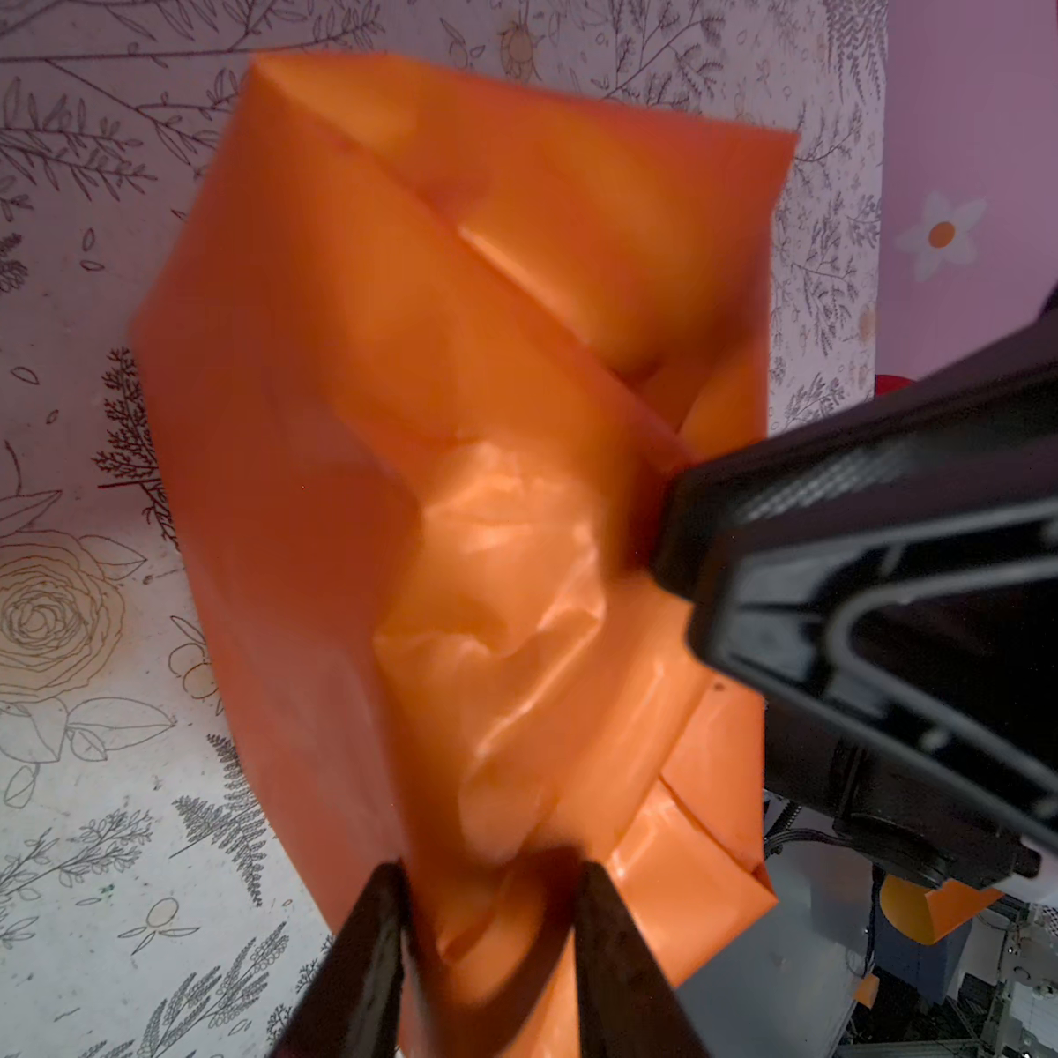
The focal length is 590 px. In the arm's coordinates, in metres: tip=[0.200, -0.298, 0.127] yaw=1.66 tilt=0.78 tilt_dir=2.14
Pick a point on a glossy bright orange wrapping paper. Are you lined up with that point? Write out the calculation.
Glossy bright orange wrapping paper: pixel (453, 321)
Spot straight below the gripper: (495, 884)
Error right in the picture ≈ -0.022 m
Error up in the picture ≈ 0.075 m
Picture right, in the arm's axes = (cos(yaw), sin(yaw)) = (cos(1.66), sin(1.66)) = (-0.089, 0.996)
Picture up, in the arm's axes = (-sin(yaw), cos(yaw)) = (-0.996, -0.089)
Move = error right * picture right + error up * picture up = -0.022 * (-0.089, 0.996) + 0.075 * (-0.996, -0.089) = (-0.073, -0.029) m
Target = tip + move = (0.200, -0.298) + (-0.073, -0.029) = (0.127, -0.327) m
Distance to move = sqrt((-0.073)^2 + (-0.029)^2) = 0.079 m
Lined up (within 0.02 m)? 0.079 >= 0.02, so no
